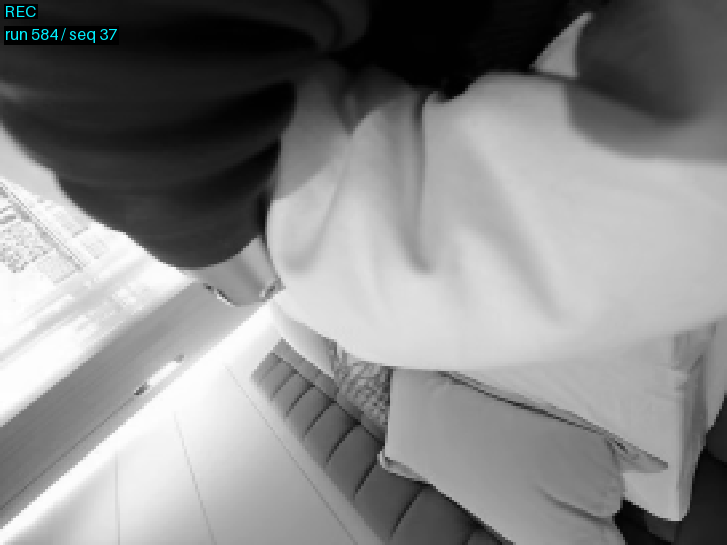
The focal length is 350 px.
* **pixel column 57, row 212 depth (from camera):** 2.317 m.
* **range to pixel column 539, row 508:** 0.729 m.
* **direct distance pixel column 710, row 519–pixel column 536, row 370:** 0.482 m.
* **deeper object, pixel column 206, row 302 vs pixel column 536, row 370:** Pixel column 206, row 302.
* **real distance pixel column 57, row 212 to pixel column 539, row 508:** 2.983 m.
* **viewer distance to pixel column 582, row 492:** 0.683 m.
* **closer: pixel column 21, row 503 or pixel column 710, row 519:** Pixel column 710, row 519.
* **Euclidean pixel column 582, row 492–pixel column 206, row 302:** 2.636 m.
